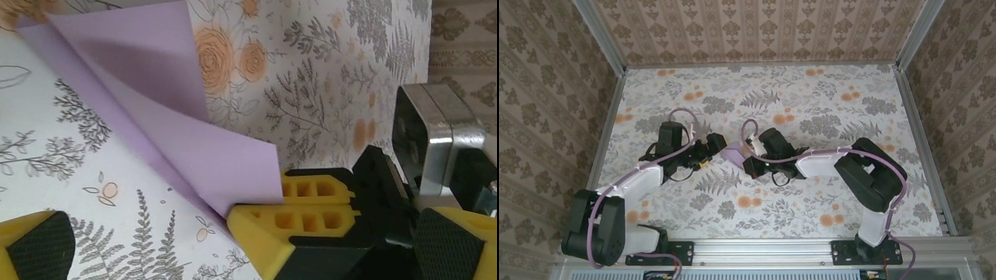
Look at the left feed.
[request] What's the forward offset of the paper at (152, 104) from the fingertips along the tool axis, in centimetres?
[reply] 7.4 cm
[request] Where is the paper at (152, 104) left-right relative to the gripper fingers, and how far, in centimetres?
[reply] left by 4.0 cm
